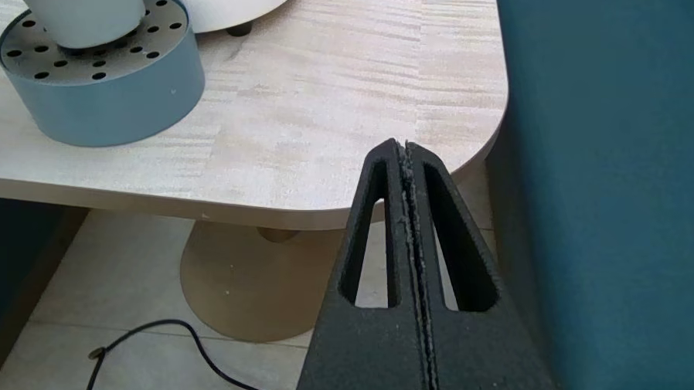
> How far do you reckon the spot at pixel (278, 24) is from the drip tray located at (107, 93)? Measure in cm. Number only.
17.4
> Compute the norm of the vector from the spot at pixel (645, 109) to the spot at pixel (301, 94). Measure in cm. Number only.
71.7
> Depth of the drip tray located at (107, 93) from the viewer? Measure in cm. Number only.
29.8
> dist the spot at pixel (96, 232) to the spot at pixel (533, 74)? Measure in cm. Number only.
100.9
> Who is nearer to the camera, the spot at pixel (689, 17) or the spot at pixel (621, 368)?
spot at pixel (621, 368)
> What is the depth value of the spot at pixel (96, 232)? Measure in cm. Number only.
115.7
